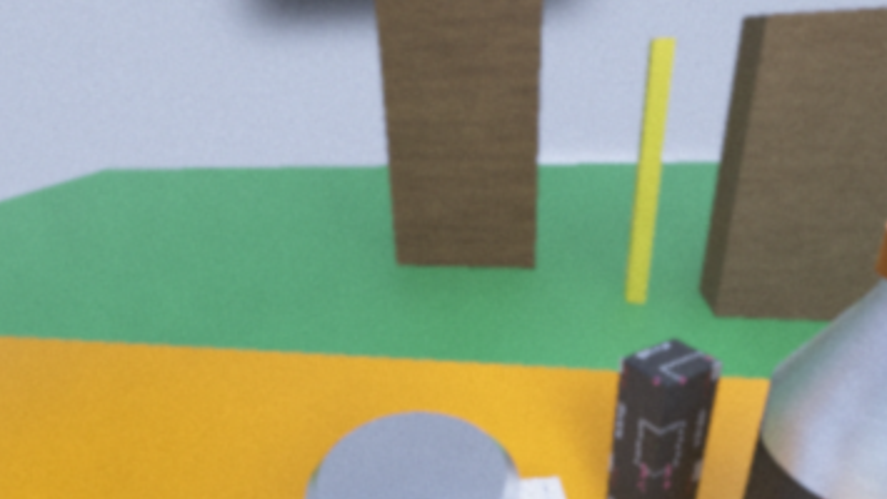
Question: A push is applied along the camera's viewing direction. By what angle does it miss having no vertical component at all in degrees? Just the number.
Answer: 20

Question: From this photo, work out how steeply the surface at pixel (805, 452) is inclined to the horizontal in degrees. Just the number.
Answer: 90

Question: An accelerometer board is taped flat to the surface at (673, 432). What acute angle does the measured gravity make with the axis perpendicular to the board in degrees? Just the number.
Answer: 90

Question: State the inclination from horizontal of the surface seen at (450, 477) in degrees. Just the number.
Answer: 0

